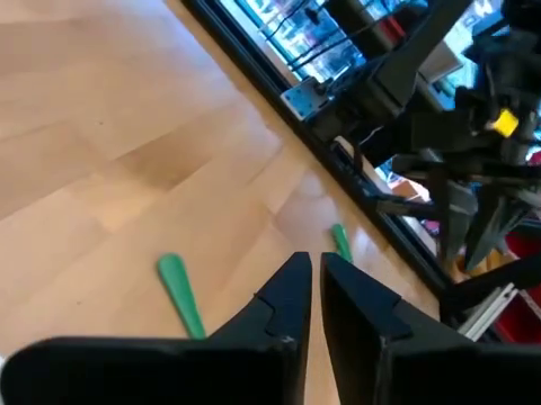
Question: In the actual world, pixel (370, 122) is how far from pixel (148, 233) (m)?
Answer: 0.377m

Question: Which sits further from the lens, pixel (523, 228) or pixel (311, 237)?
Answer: Pixel (523, 228)

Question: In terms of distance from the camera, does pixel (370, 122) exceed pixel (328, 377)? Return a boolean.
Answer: True

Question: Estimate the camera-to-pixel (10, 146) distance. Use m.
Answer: 0.246m

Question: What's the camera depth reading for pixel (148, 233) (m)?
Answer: 0.286m

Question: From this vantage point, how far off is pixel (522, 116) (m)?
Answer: 0.297m

